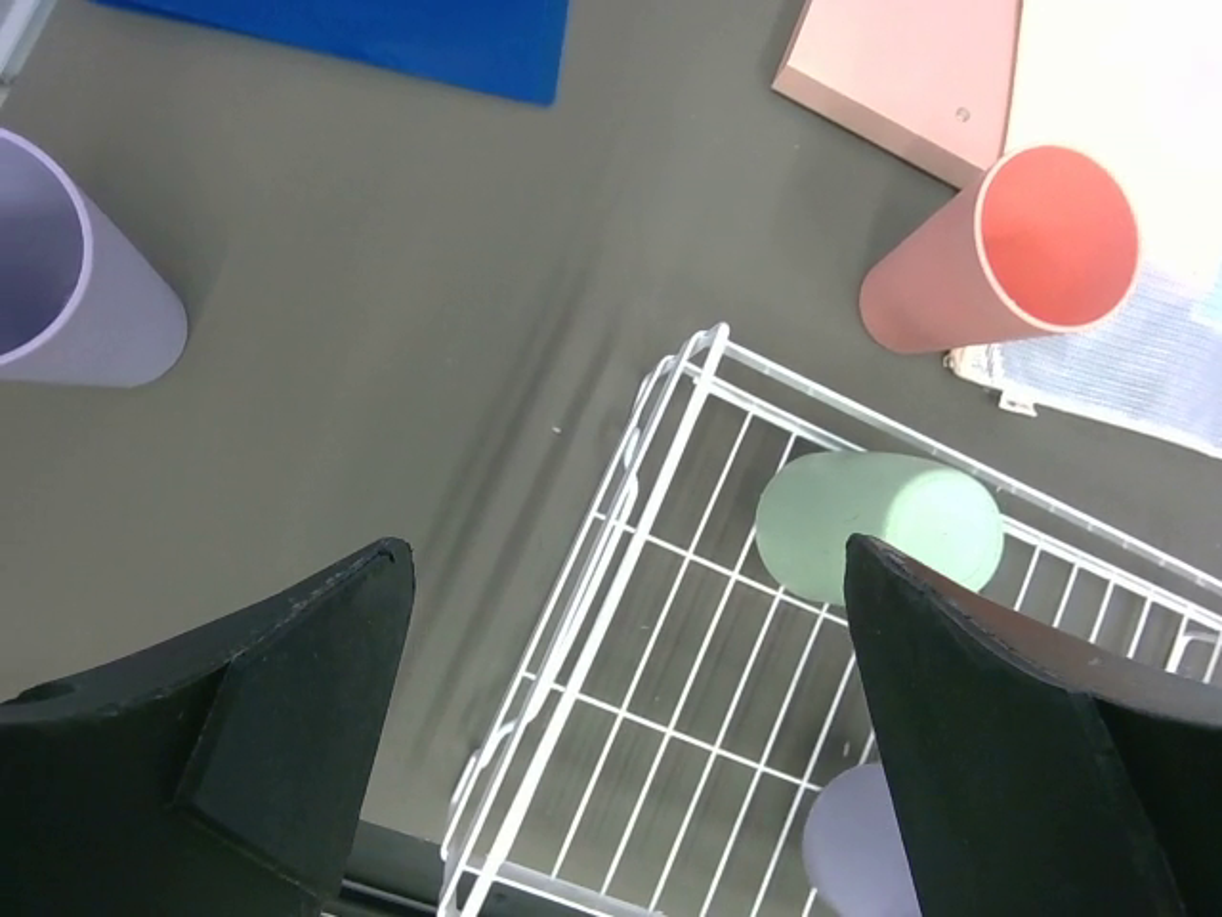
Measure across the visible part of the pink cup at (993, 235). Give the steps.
Physical size ≈ 7.5 cm
Edge pixels: (984, 174), (1009, 338)
Size in the image = sqrt((1009 - 984)^2 + (338 - 174)^2) = 166 px
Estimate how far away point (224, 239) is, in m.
0.384
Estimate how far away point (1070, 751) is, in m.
0.071
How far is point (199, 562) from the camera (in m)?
0.373
